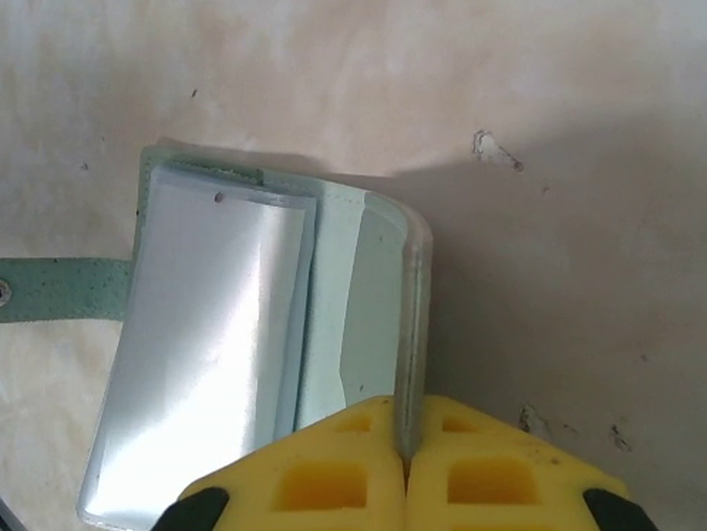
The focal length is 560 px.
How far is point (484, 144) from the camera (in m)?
0.113
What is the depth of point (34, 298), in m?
0.172
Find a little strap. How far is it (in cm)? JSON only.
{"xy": [36, 289], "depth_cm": 17.2}
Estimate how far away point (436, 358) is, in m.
0.121
